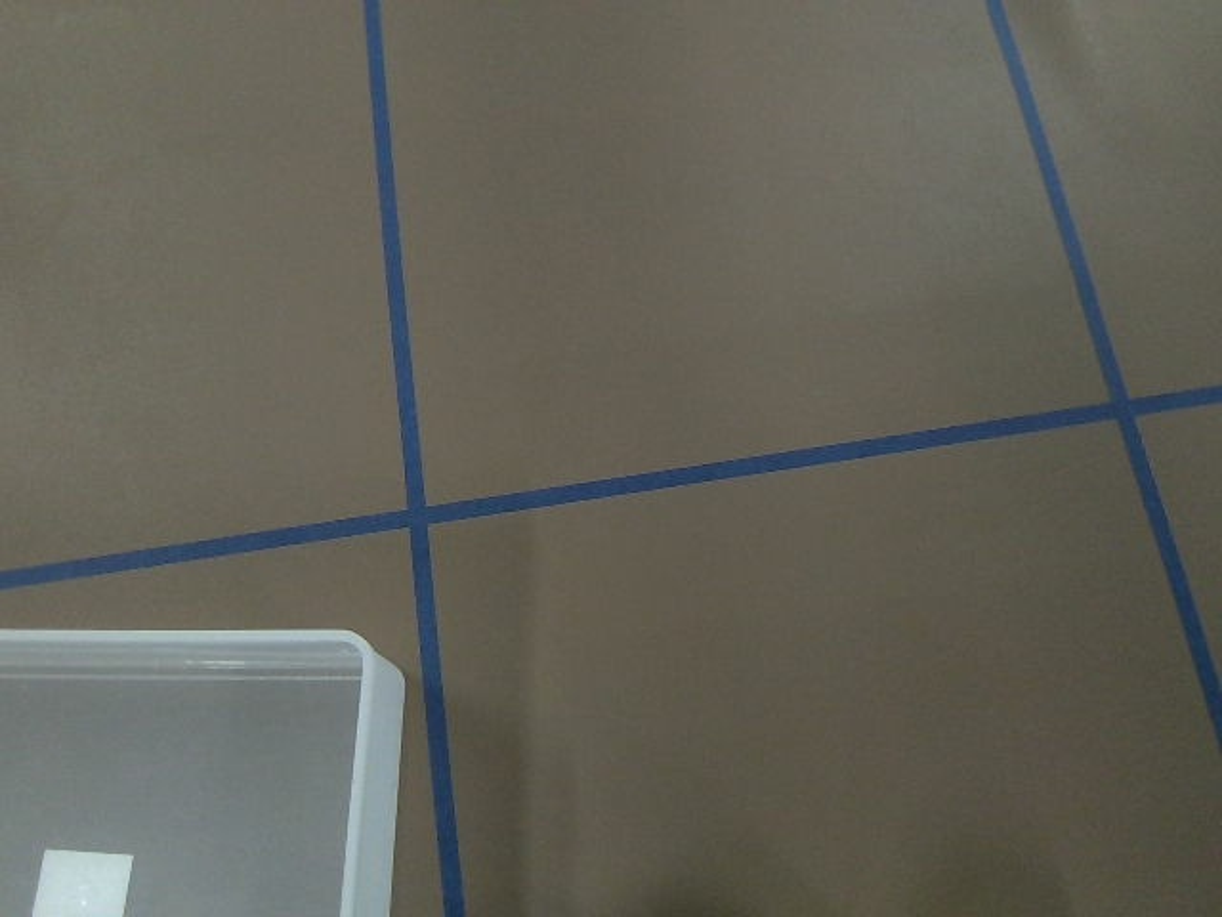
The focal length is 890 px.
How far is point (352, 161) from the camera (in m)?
0.54
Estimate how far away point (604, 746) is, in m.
0.45
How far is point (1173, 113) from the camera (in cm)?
54.5
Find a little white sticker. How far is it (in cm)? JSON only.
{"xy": [79, 883], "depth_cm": 43.5}
